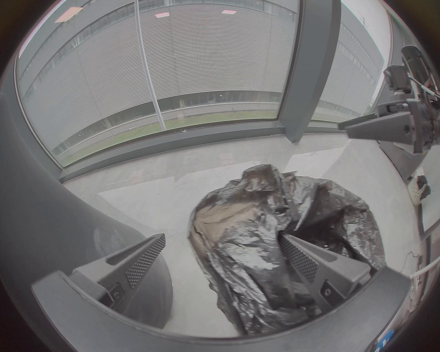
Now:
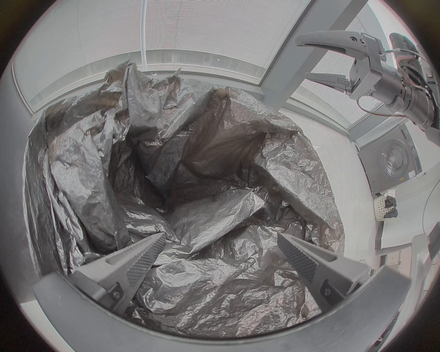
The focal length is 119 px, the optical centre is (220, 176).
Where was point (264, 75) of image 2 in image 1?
[279, 109]
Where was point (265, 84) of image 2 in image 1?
[282, 116]
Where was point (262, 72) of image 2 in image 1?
[277, 106]
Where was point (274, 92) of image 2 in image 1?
[293, 122]
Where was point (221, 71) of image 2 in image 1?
[241, 116]
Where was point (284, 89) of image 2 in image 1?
[302, 117]
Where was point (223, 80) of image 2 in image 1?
[246, 123]
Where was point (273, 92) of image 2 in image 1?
[292, 123]
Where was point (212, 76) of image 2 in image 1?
[234, 122]
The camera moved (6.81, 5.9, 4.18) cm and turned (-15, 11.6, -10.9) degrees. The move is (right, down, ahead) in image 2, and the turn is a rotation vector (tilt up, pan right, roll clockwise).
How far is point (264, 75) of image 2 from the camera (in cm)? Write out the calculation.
In image 1: (279, 109)
Lens distortion: too large to triangulate
Depth by eye ≈ 46.9 cm
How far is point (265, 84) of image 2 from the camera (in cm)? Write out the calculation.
In image 1: (282, 116)
Lens distortion: too large to triangulate
Depth by eye ≈ 48.7 cm
